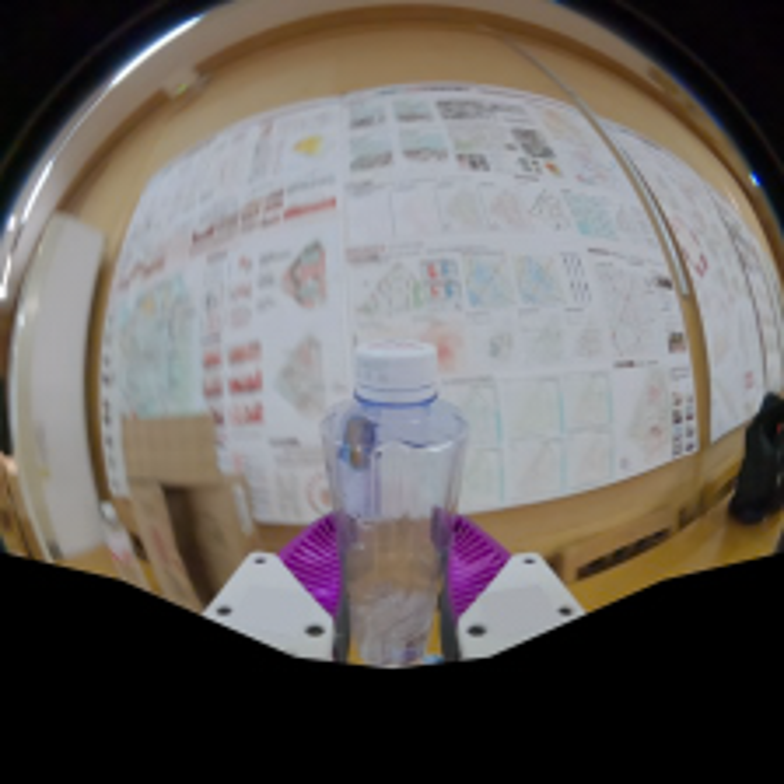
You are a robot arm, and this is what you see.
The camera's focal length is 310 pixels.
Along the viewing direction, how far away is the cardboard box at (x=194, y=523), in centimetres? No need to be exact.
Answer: about 40 cm
